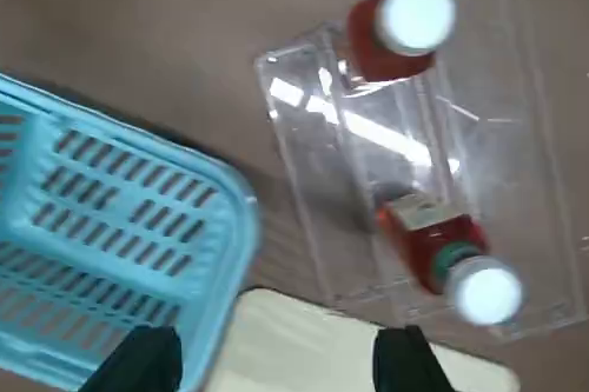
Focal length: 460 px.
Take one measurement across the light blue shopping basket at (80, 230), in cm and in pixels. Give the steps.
Actual size ~ 23.3 cm
Edges: (13, 371), (105, 115)
Apparent size = sqrt((105 - 13)**2 + (371 - 115)**2) = 272 px
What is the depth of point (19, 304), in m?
0.44
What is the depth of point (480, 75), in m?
0.53
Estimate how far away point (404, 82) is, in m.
0.53
